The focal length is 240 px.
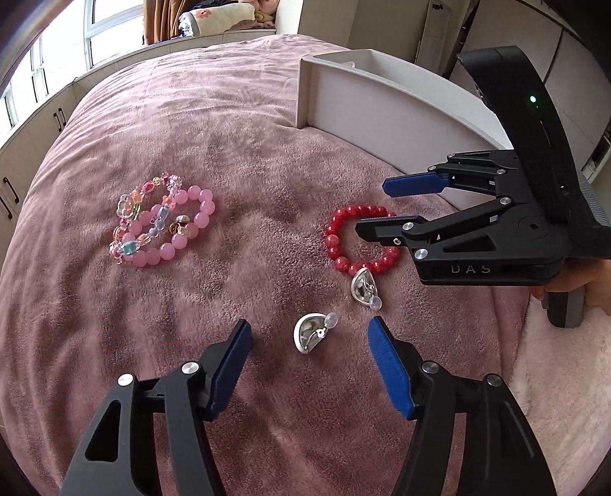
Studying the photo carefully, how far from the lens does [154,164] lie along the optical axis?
176mm

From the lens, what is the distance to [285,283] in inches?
5.79

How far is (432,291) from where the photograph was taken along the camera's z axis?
6.30 inches

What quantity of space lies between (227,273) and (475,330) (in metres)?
0.195

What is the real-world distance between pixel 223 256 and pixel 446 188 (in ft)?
0.757

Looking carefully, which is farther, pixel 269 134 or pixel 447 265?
pixel 269 134

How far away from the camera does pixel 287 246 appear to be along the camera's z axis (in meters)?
0.161

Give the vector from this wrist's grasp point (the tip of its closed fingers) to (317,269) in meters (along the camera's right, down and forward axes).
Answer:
(0.007, -0.031, 0.027)

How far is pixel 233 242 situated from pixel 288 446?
5.37 inches

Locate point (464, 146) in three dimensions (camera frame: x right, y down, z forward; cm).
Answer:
(14.5, -10.9, 16.2)

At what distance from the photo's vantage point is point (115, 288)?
0.389 feet

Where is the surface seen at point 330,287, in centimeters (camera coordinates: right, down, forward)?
(1.5, 1.6, 15.3)

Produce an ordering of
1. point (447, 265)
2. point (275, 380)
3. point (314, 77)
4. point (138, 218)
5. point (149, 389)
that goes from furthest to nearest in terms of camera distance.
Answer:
1. point (314, 77)
2. point (138, 218)
3. point (275, 380)
4. point (447, 265)
5. point (149, 389)

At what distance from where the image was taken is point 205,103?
9.61 inches

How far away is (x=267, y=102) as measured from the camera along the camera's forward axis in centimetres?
27.0

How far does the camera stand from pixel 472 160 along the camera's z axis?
0.448 feet

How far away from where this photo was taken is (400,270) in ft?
0.545

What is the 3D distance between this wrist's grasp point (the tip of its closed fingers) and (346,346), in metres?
0.028

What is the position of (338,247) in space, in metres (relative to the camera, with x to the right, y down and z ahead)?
(0.022, -0.012, 0.167)

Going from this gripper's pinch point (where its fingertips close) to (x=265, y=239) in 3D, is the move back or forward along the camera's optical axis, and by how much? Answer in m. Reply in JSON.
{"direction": "forward", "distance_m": 0.031}

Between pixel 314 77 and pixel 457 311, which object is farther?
pixel 314 77

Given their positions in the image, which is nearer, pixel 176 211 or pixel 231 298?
pixel 231 298

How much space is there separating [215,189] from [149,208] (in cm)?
5.9

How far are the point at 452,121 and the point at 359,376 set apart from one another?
21.8cm

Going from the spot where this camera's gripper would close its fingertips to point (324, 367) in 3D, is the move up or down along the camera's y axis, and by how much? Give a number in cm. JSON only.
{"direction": "down", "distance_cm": 2.5}

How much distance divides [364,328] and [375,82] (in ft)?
0.707

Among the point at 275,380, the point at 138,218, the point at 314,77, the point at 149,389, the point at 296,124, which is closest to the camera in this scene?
the point at 149,389
